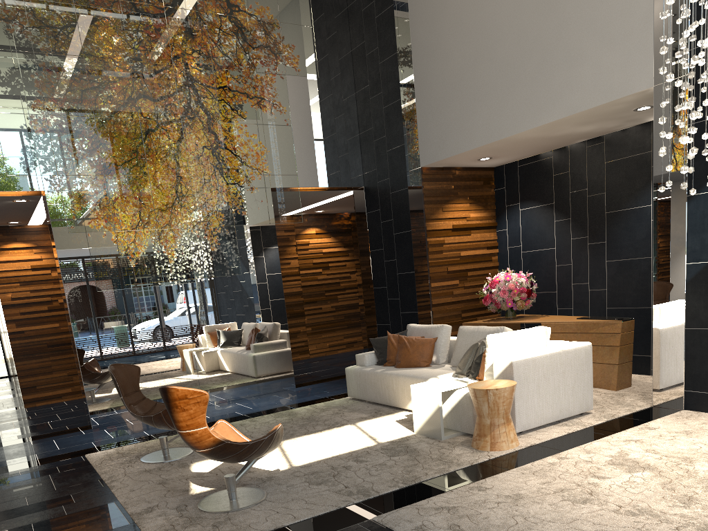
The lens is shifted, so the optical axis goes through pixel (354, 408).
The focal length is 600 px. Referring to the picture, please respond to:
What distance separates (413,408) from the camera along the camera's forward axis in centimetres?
551

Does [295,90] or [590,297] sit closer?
[590,297]

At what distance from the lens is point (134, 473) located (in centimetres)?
520

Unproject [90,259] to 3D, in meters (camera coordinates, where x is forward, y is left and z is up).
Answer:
(7.10, 3.13, 1.78)

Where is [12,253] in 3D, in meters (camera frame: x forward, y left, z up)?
(9.17, 5.25, 2.39)

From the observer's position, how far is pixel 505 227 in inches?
332

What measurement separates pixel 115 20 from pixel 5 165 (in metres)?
1.90

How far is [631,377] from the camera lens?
21.4 ft

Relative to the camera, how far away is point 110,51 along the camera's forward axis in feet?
20.1

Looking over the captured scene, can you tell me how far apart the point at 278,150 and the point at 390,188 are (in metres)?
1.86

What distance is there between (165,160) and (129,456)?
3277 mm

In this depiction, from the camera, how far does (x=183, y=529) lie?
12.6ft

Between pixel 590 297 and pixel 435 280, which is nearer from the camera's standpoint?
pixel 590 297

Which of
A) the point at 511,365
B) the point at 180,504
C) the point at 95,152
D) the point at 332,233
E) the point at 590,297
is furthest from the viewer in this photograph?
the point at 332,233

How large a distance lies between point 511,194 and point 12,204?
255 inches

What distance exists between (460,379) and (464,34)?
4.08 m

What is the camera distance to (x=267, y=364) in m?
8.47

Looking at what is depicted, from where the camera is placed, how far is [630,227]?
686 cm

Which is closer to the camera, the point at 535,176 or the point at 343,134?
the point at 535,176

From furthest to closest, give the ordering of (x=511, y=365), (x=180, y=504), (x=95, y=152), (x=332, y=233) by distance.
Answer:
(x=332, y=233), (x=95, y=152), (x=511, y=365), (x=180, y=504)

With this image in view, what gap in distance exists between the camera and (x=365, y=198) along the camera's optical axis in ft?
29.4

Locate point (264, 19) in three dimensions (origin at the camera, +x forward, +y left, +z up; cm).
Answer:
(690, 104, 451)

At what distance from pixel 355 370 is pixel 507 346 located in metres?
2.39
